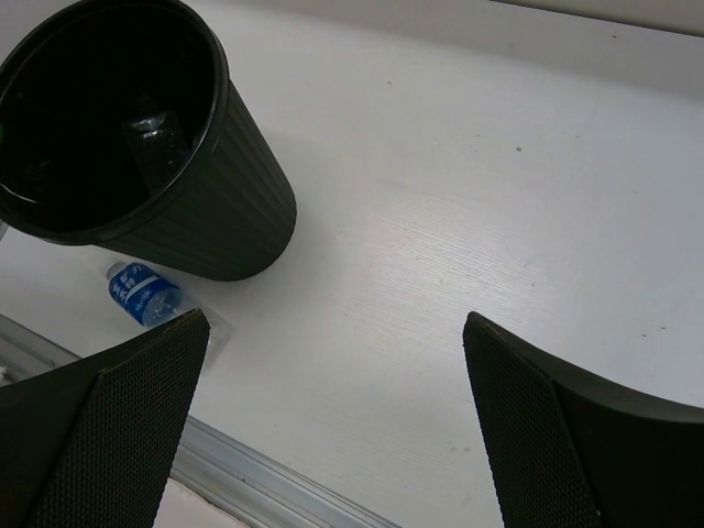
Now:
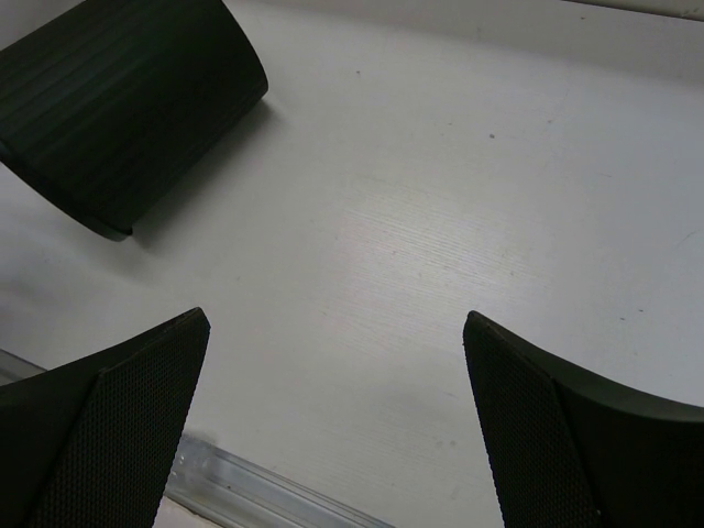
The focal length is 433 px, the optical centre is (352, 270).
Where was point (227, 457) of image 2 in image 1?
[243, 450]
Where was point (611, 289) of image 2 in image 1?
[632, 305]
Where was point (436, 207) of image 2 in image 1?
[460, 216]
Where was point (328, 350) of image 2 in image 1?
[347, 350]
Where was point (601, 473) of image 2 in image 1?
on the gripper
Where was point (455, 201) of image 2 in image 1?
[480, 211]
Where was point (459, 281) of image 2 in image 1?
[480, 289]
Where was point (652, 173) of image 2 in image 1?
[680, 191]
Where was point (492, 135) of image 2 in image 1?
[519, 148]
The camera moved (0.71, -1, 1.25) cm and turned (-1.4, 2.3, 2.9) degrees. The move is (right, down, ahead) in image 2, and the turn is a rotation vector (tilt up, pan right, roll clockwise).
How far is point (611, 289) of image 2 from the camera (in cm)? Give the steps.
In image 1: (632, 305)
Lens distortion: small
Without the rotation = (632, 305) rotated by (1.4, -2.3, -2.9) degrees = (609, 280)
Disparity in y = 280 - 289 = -9 px, too small to triangulate
Depth by eye ≈ 48.6 cm
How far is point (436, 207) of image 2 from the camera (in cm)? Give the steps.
In image 1: (460, 216)
Lens distortion: small
Without the rotation = (460, 216) rotated by (1.4, -2.3, -2.9) degrees = (439, 201)
Disparity in y = 201 - 207 = -6 px, too small to triangulate
Depth by eye ≈ 53.9 cm
